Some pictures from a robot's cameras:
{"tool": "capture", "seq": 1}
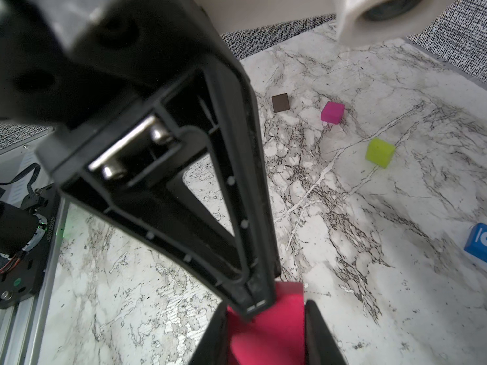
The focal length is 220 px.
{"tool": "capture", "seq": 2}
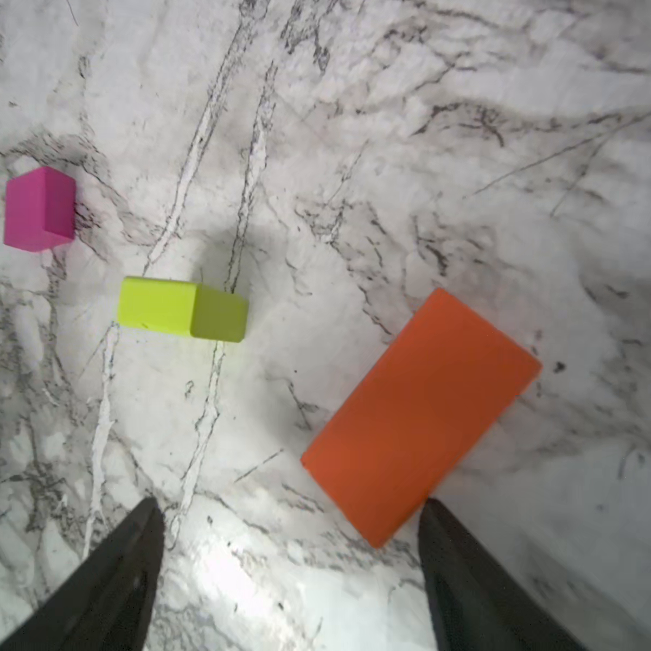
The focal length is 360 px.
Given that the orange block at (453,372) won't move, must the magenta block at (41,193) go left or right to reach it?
right
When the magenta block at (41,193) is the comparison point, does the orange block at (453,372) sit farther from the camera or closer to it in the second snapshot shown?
closer
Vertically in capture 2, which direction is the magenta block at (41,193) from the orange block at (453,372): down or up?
up
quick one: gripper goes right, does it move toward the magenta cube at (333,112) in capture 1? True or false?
true
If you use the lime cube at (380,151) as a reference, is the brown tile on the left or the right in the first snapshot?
left
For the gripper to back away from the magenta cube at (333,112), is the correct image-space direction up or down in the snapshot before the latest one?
down
